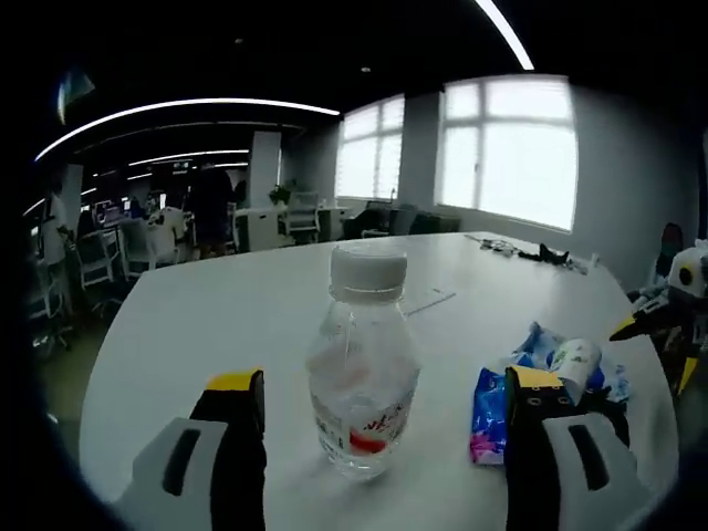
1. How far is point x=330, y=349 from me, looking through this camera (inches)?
I'd estimate 3.8 inches.
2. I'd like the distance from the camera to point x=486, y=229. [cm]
Roughly 238.7 centimeters from the viewpoint.
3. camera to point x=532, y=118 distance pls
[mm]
1679 millimeters from the camera.
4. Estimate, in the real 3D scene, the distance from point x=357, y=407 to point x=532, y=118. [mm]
~2856 millimeters
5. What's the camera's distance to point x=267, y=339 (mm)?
It's 306 millimeters away.
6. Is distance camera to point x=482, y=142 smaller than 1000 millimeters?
no
